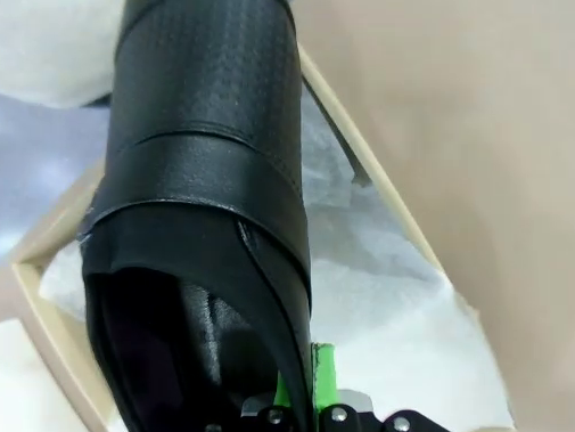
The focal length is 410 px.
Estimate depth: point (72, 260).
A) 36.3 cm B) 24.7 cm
A
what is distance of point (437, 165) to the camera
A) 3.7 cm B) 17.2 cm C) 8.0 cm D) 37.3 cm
D
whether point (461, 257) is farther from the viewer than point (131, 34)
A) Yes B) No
A
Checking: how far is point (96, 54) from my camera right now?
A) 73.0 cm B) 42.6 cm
B
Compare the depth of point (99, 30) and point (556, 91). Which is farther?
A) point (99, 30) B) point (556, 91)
A
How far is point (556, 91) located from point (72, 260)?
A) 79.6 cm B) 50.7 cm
B
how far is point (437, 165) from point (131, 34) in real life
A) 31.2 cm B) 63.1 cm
A
